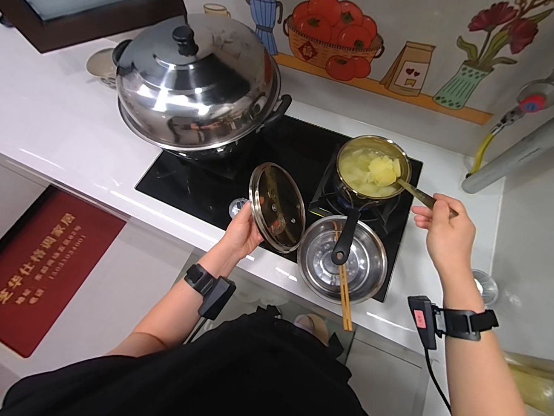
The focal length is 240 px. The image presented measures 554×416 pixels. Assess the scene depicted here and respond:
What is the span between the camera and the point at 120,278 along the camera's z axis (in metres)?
1.50

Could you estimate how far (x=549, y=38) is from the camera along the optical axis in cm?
47.4

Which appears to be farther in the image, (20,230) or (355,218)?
(20,230)

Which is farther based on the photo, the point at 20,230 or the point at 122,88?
the point at 20,230

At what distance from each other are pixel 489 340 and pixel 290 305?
1.04 metres

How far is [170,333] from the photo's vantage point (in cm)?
38.5

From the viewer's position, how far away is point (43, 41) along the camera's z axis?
2.423ft

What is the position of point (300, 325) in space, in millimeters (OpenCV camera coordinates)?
(118, 587, 1212)

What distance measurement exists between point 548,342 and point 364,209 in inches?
15.87

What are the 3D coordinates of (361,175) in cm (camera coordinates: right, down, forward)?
(21.2, -8.2, 60.8)

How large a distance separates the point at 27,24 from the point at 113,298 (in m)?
1.32

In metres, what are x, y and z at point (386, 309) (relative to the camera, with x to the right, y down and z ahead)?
(0.268, 0.247, 0.593)

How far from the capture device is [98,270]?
138.6 cm

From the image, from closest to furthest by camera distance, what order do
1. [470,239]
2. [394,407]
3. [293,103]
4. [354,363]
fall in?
1. [470,239]
2. [394,407]
3. [293,103]
4. [354,363]

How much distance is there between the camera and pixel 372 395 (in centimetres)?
68.4

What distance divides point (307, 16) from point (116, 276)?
1638 millimetres

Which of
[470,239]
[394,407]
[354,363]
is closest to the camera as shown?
[470,239]

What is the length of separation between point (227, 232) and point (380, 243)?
35.9cm

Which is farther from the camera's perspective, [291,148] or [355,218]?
[291,148]

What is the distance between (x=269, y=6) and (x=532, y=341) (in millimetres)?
923

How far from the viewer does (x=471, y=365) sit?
0.30 m

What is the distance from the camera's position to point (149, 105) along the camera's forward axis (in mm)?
565

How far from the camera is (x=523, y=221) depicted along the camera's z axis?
58.8 cm
